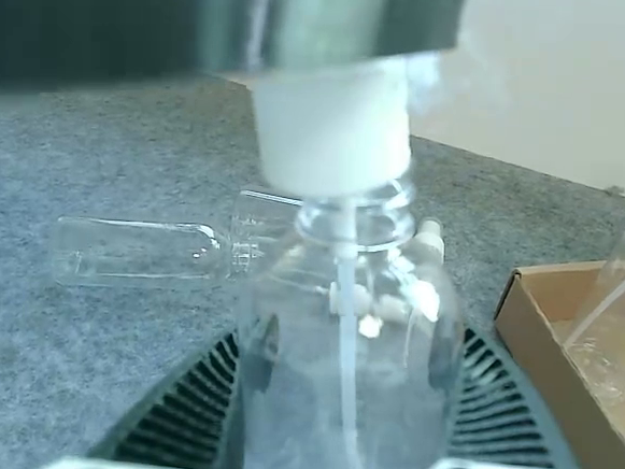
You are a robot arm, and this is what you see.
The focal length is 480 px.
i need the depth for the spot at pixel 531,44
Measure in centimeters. 38.7 cm
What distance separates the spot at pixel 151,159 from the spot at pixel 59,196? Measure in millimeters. 78 mm
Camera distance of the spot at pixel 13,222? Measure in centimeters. 33.3 cm
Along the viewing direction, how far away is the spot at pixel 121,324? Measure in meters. 0.268 m
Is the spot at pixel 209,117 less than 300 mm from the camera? no
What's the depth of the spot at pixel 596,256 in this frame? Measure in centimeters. 34.0 cm
